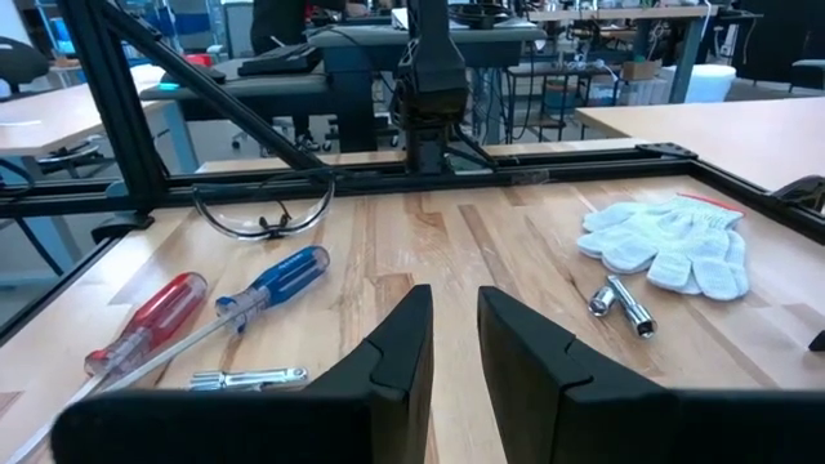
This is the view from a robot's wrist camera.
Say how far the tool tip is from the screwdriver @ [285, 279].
Looks like 265 mm.
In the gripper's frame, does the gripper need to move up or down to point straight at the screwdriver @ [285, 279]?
Move the gripper down.
